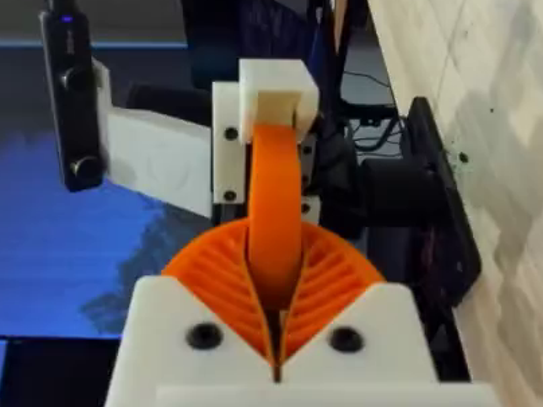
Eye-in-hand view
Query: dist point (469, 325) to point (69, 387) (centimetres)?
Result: 137.6 cm
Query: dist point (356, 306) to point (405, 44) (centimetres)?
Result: 46.3 cm
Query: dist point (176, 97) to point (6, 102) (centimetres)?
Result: 320.1 cm
